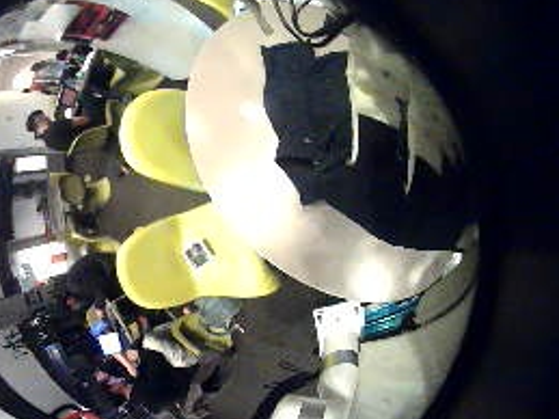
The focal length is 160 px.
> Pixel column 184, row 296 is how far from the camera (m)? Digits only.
0.653
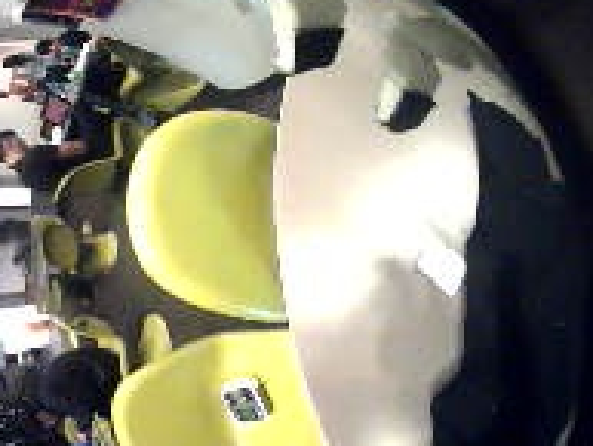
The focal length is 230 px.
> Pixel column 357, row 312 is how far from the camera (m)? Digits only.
0.255
